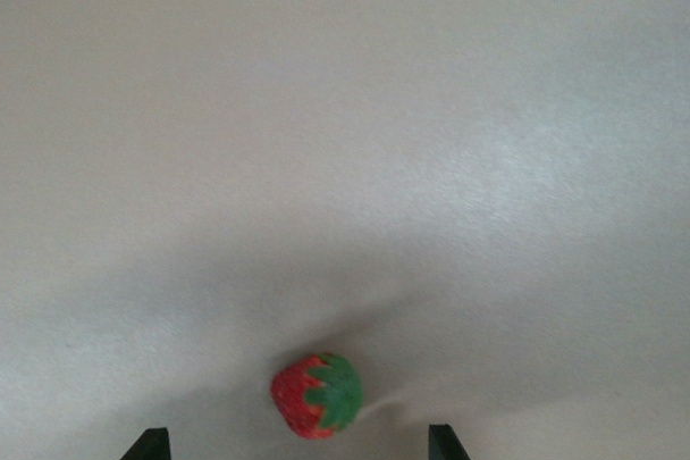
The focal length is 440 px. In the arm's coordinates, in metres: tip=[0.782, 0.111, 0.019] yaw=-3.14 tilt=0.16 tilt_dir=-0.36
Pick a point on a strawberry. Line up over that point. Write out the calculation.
Strawberry: pixel (318, 391)
Going straight down, the gripper lands at: (300, 434)
Error right in the picture ≈ 0.007 m
Error up in the picture ≈ 0.018 m
Picture right, in the arm's axes = (cos(yaw), sin(yaw)) = (cos(-3.14), sin(-3.14)) = (-1.000, -0.002)
Picture up, in the arm's axes = (-sin(yaw), cos(yaw)) = (0.002, -1.000)
Move = error right × picture right + error up × picture up = 0.007 × (-1.000, -0.002) + 0.018 × (0.002, -1.000) = (-0.007, -0.018) m
Target = tip + move = (0.782, 0.111) + (-0.007, -0.018) = (0.775, 0.093) m
Distance to move = √((-0.007)² + (-0.018)²) = 0.019 m
Lined up before moving (within 0.02 m)? 0.019 < 0.02, so yes
